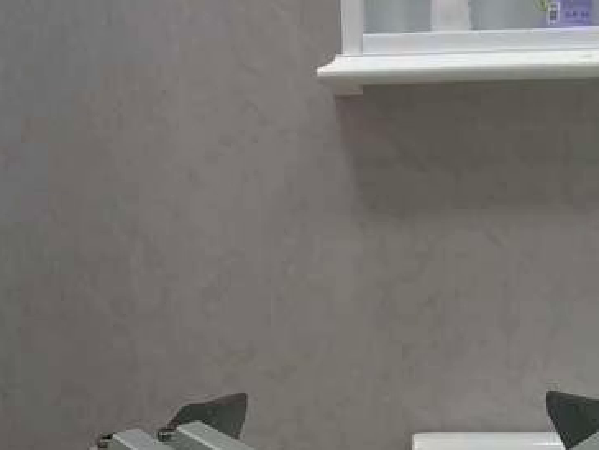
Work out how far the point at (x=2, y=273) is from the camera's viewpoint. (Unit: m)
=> 0.756 m
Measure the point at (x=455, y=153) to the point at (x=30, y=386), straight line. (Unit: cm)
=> 54.7 cm
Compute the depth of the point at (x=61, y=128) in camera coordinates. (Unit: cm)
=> 72.7 cm
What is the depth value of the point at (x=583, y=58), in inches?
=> 20.4 in
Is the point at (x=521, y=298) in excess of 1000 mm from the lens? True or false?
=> false
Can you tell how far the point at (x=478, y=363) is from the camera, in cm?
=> 67.8 cm
